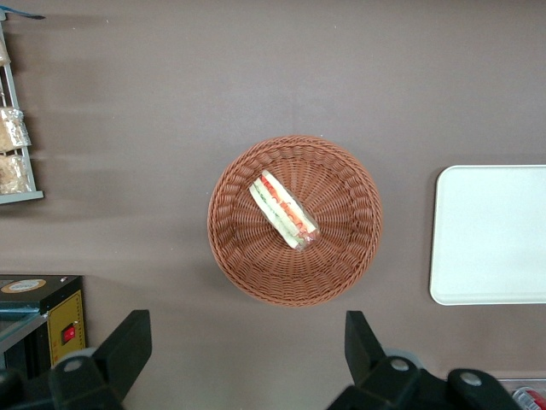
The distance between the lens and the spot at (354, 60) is 57.0 cm.
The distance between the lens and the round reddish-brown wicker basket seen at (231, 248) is 58.7 cm.
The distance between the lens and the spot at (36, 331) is 50.0 cm.
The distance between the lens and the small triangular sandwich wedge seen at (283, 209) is 54.2 cm.
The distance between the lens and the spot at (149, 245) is 61.3 cm.
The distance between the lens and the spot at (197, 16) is 55.6 cm.
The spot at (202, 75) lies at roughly 57.0 cm from the camera.
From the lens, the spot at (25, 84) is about 56.7 cm away.
